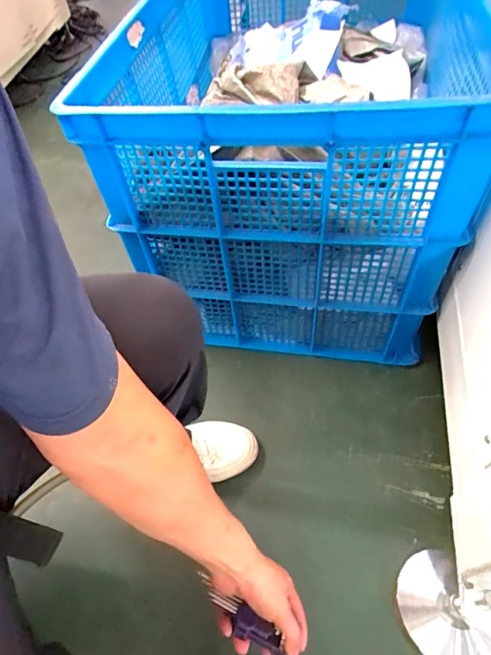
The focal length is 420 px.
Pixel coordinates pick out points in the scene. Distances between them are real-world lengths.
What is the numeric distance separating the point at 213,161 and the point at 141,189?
129 millimetres

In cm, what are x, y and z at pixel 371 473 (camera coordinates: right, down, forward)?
(21.2, 24.9, 71.4)

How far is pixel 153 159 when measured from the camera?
0.55m

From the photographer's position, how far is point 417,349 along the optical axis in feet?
2.61

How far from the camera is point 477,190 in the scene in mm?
532

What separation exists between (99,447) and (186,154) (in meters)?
0.39

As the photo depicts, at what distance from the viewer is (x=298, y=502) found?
683 mm

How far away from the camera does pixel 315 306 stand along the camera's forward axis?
2.401ft

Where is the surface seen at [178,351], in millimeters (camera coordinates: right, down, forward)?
(-58, 21, 353)

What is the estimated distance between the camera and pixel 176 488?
325 mm

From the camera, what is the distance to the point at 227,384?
81.2 centimetres

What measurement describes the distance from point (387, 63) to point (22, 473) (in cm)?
94.0

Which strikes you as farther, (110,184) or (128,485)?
(110,184)

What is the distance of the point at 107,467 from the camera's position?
0.30m

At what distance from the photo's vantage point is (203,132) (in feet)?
1.62

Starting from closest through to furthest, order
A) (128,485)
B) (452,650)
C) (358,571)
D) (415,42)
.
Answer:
(128,485) < (452,650) < (358,571) < (415,42)

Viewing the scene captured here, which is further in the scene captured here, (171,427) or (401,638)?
(401,638)

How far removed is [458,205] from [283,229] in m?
0.22

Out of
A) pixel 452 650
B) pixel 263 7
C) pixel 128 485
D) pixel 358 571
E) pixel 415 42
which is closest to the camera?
pixel 128 485

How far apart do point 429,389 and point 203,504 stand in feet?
1.87

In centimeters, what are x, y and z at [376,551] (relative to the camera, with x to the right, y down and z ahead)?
(19.7, 34.0, 63.3)

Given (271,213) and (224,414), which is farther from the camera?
(224,414)

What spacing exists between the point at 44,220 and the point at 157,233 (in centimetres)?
44.5
